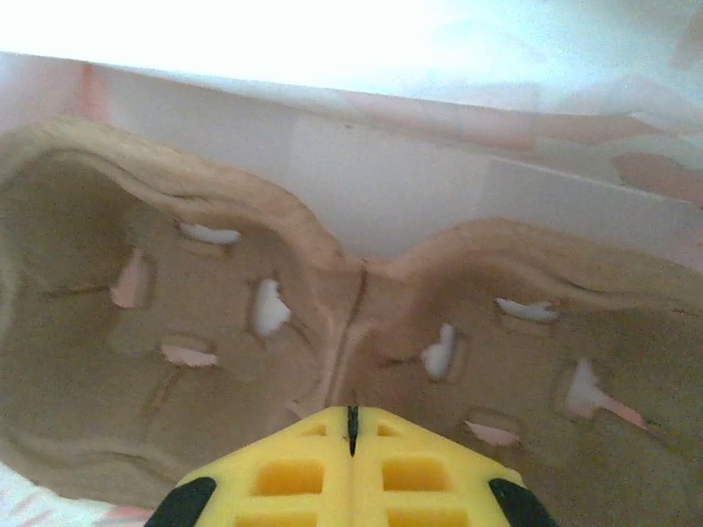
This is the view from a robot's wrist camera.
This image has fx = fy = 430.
### Can you measure pixel 341,224 to pixel 57,408, in mm?
105

### What's the distance to pixel 465,352 from the camera position, in mm?
139

### Straight-line distance, pixel 238,192 to pixel 573,251, in mm?
81

### I want to know how far pixel 401,360 is from pixel 465,352. Use mm.
22

### How far off is pixel 152,429 from whoever took this picture, in mm?
131

